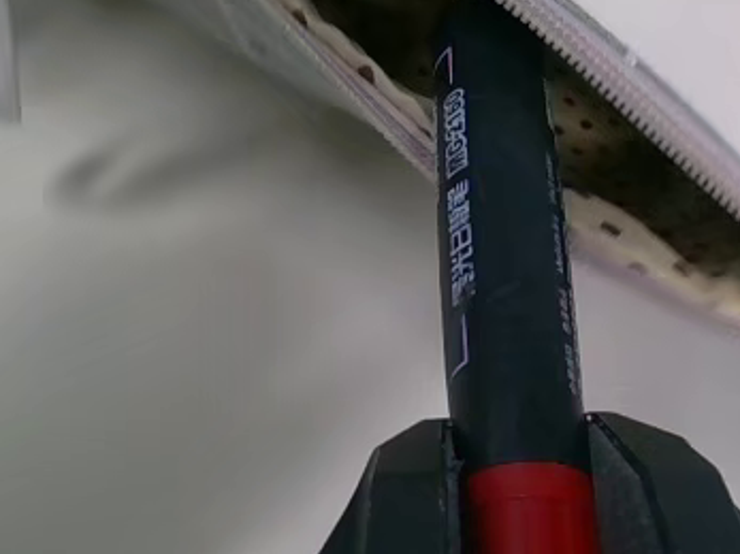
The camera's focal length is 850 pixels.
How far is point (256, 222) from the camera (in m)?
0.204
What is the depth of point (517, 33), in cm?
12.9
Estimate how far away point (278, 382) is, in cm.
18.7
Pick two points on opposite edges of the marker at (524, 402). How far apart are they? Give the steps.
Physical span ≈ 1.5 cm
Edges: (450, 407), (580, 399)
Span in the image = √((580 − 450)² + (407 − 399)²) = 130 px
